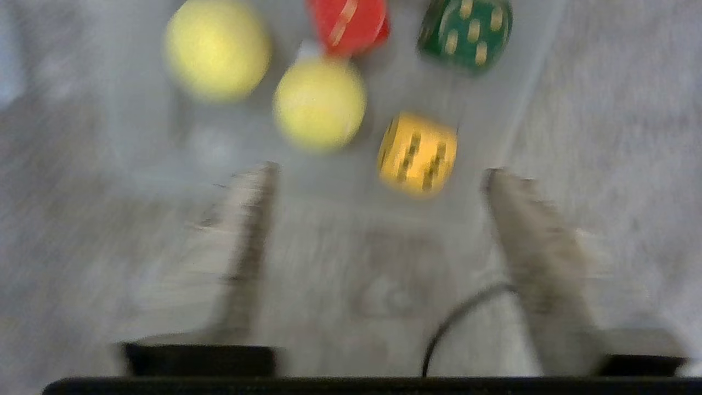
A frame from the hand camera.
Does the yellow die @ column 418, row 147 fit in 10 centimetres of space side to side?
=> Yes
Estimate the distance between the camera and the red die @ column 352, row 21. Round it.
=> Approximately 23 centimetres
